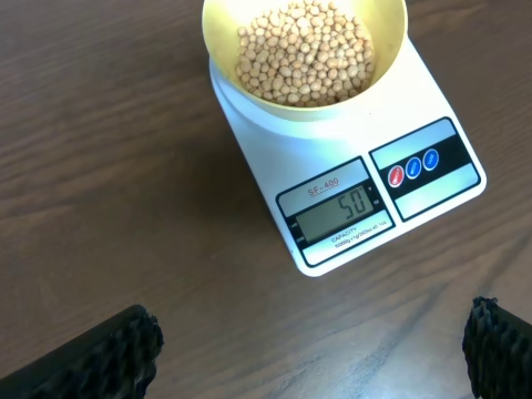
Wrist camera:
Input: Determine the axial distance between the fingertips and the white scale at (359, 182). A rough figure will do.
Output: 16 cm
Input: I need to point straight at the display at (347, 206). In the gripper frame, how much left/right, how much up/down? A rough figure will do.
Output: Right 2 cm; down 4 cm
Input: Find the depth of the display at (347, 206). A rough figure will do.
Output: 25 cm
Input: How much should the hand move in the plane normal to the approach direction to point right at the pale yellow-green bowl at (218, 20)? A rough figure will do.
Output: Left 6 cm; up 7 cm
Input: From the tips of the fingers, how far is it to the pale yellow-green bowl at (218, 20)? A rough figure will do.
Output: 19 cm
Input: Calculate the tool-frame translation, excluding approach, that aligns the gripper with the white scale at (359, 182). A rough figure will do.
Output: Right 3 cm; down 3 cm
